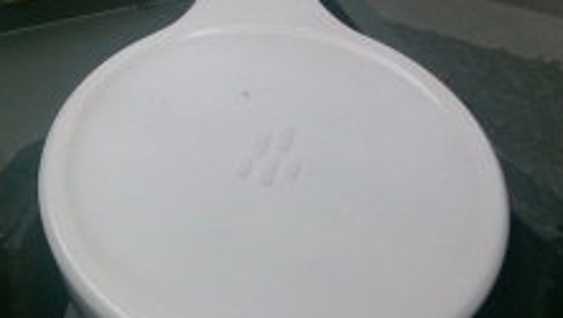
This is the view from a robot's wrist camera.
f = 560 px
further back: the lid at 273,171 or the spot at 513,77 = spot at 513,77
spatial distance the lid at 273,171 to the spot at 368,159 (centimetres) = 1.3
nearer the camera, the spot at 368,159 or the spot at 482,97 = spot at 368,159
lens-to-spot at 151,103 distance (centimetres) = 8.0
